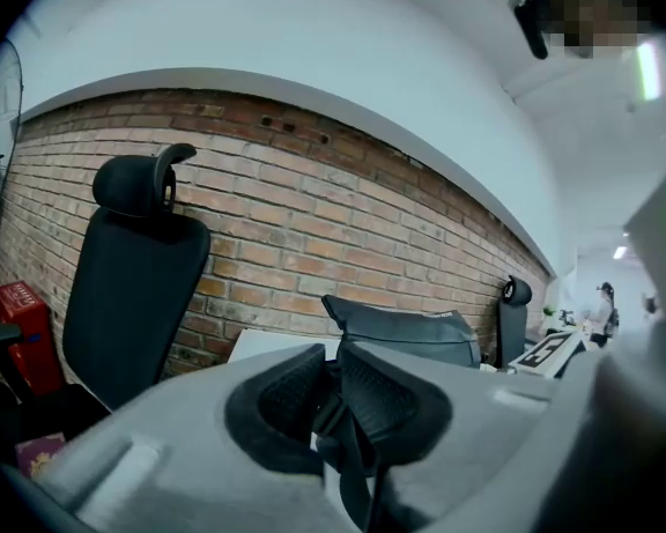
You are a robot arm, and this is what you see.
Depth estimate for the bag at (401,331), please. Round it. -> 8 in from the camera.
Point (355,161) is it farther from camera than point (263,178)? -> yes
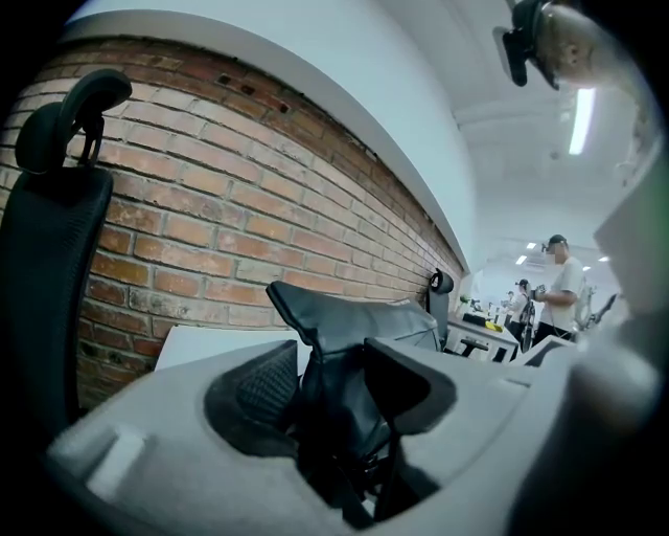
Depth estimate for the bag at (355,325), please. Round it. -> 4 in from the camera.
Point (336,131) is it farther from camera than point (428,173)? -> no
